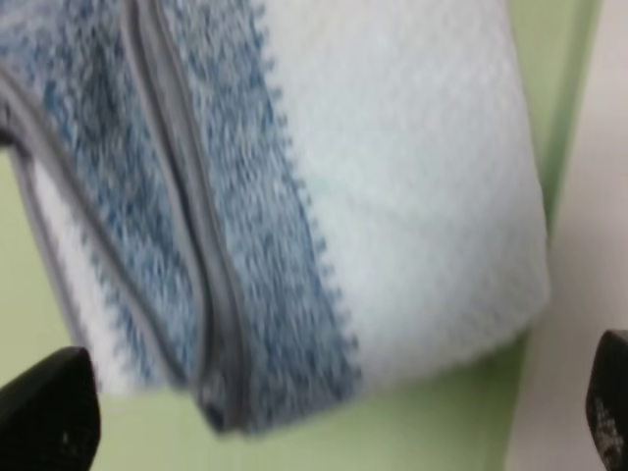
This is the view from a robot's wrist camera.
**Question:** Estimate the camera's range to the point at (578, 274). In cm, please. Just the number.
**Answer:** 28.2

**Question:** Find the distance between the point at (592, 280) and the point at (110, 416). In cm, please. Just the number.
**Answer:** 23.1

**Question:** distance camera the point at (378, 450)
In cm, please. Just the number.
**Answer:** 28.6

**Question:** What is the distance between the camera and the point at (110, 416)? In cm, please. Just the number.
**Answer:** 27.3

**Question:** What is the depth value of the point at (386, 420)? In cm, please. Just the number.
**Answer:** 28.4

